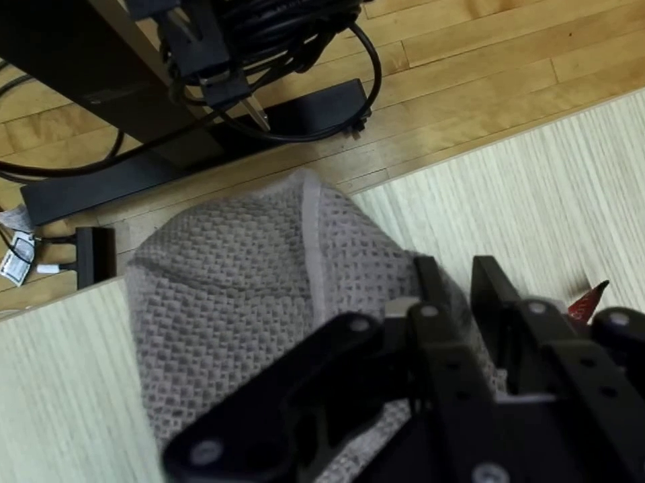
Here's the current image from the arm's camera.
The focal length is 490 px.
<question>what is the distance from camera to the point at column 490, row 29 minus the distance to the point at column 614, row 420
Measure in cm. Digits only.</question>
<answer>89.3</answer>
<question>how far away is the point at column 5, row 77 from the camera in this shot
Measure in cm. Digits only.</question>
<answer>95.2</answer>
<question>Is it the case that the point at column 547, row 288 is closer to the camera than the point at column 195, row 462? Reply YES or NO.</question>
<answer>NO</answer>
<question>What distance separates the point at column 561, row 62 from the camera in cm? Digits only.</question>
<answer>97.2</answer>
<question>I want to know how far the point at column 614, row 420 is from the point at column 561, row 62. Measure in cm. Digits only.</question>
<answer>108.0</answer>
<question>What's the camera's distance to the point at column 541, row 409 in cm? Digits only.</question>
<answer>8.9</answer>
